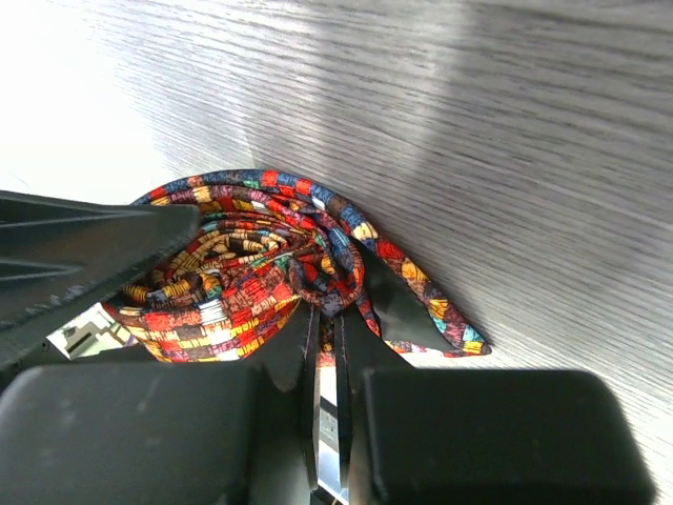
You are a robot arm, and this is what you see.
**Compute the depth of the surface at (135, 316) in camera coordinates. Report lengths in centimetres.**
The camera is 12.2cm from the surface at (135, 316).

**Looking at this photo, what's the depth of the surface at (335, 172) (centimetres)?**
The camera is 12.0cm from the surface at (335, 172).

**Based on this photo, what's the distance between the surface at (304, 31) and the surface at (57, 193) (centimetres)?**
Estimated: 44.5cm.

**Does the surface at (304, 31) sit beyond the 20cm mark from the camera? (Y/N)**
N

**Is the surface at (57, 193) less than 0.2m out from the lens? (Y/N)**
N

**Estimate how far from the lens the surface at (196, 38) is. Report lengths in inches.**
I'd estimate 4.6in.

